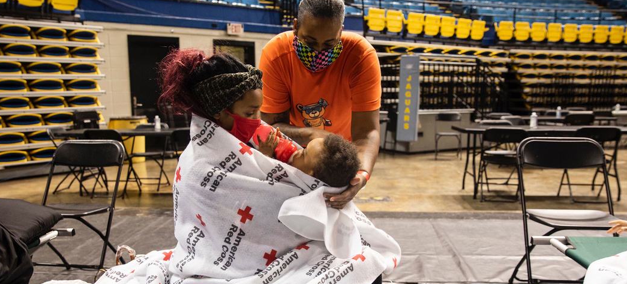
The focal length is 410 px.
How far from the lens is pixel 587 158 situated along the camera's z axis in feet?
7.98

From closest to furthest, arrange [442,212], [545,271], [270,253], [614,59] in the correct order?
[270,253]
[545,271]
[442,212]
[614,59]

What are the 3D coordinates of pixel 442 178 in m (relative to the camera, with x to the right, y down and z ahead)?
(1.88, 0.53, 5.84)

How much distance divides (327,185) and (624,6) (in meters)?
19.4

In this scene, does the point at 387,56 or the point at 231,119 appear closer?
the point at 231,119

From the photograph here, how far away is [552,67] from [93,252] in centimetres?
1419

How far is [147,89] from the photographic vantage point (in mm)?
8185

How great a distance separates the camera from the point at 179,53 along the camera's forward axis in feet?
4.06

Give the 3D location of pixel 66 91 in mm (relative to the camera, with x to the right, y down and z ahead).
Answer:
(-3777, -770, 6296)

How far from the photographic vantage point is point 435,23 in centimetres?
1175

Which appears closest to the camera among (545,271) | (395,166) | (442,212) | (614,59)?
(545,271)

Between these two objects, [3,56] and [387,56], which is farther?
[387,56]

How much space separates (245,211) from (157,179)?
4.46 metres

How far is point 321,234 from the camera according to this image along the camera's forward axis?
117 centimetres

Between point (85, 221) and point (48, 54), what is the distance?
485 cm

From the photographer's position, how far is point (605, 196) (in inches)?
193

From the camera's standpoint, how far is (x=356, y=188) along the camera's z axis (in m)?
1.23

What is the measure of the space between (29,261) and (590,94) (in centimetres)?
1556

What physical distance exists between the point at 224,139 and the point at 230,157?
5cm

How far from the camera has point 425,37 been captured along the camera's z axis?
459 inches

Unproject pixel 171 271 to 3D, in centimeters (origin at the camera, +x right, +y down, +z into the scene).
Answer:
(-43, 39, 124)

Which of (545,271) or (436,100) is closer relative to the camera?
(545,271)

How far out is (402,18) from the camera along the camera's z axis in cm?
1111
